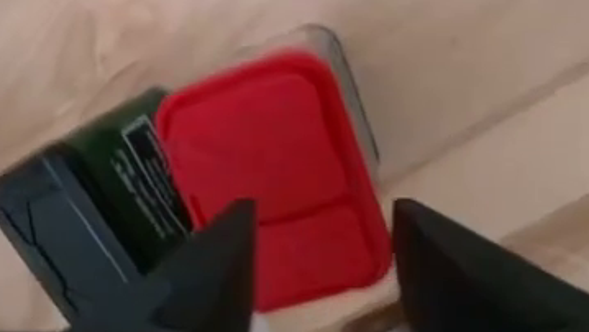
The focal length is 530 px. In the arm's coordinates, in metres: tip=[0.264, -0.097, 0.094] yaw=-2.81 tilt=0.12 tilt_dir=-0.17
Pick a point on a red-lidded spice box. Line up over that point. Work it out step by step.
Red-lidded spice box: at (274, 175)
Going straight down, the gripper lands at: (321, 185)
Offset right in the image ~ -0.012 m
Offset up in the image ~ 0.003 m
Image right, in the arm's axes = (cos(yaw), sin(yaw)) = (cos(-2.81), sin(-2.81)) = (-0.946, -0.326)
Image up, in the arm's axes = (-sin(yaw), cos(yaw)) = (0.326, -0.946)
Move = offset right * image right + offset up * image up = -0.012 * (-0.946, -0.326) + 0.003 * (0.326, -0.946) = (0.012, 0.001) m
Target = tip + move = (0.264, -0.097) + (0.012, 0.001) = (0.276, -0.096) m
Length of the move = sqrt(0.012**2 + 0.001**2) = 0.012 m
Lined up before the move (within 0.02 m)? 0.012 < 0.02, so yes
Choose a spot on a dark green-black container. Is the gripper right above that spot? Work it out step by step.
Dark green-black container: at (77, 214)
Going straight down, the gripper lands at: (321, 185)
Offset right in the image ~ -0.066 m
Offset up in the image ~ -0.012 m
Image right, in the arm's axes = (cos(yaw), sin(yaw)) = (cos(-2.81), sin(-2.81)) = (-0.946, -0.326)
Image up, in the arm's axes = (-sin(yaw), cos(yaw)) = (0.326, -0.946)
Move = offset right * image right + offset up * image up = -0.066 * (-0.946, -0.326) + (-0.012) * (0.326, -0.946) = (0.059, 0.033) m
Target = tip + move = (0.264, -0.097) + (0.059, 0.033) = (0.323, -0.064) m
Length of the move = sqrt(0.059**2 + 0.033**2) = 0.068 m
Lined up (within 0.02 m)? 0.068 >= 0.02, so no
